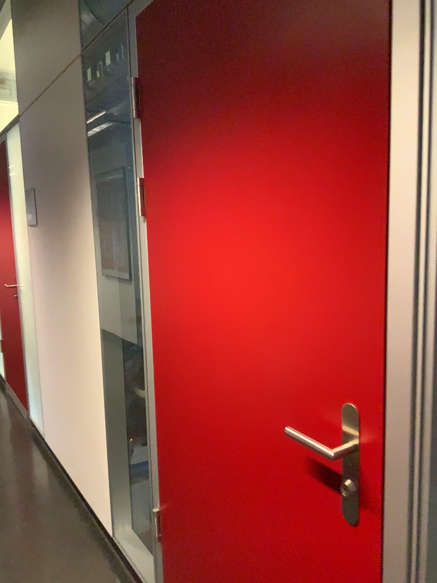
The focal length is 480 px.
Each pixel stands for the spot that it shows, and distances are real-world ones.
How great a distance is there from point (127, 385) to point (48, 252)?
995 millimetres

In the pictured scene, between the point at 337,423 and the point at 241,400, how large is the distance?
32cm

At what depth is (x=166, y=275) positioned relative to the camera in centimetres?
148

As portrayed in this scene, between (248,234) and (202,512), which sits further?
(202,512)

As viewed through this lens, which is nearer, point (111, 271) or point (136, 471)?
point (136, 471)

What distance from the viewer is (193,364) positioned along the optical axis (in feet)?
4.49

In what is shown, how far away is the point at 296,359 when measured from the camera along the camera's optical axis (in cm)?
101

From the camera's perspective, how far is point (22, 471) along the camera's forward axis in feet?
9.51

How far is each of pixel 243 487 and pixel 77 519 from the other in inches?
62.3

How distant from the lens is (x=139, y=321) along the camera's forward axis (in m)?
2.06

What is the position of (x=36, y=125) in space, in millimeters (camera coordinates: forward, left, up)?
(2510, 940, 829)

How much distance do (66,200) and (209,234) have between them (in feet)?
4.68

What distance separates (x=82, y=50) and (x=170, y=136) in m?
0.89

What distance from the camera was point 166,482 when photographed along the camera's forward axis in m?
1.63

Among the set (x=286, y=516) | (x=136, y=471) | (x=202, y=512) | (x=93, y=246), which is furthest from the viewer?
(x=93, y=246)

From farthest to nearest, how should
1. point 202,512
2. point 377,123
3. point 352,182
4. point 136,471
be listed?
1. point 136,471
2. point 202,512
3. point 352,182
4. point 377,123

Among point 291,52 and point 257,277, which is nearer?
point 291,52

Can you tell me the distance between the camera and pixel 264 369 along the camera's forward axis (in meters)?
1.10

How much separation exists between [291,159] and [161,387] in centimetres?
92

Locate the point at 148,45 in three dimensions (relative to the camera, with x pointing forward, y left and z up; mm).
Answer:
(1441, 207, 713)

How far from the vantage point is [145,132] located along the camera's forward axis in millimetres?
1479

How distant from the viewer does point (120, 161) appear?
2002 mm

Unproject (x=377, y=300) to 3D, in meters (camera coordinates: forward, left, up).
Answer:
(0.81, -0.27, -0.03)
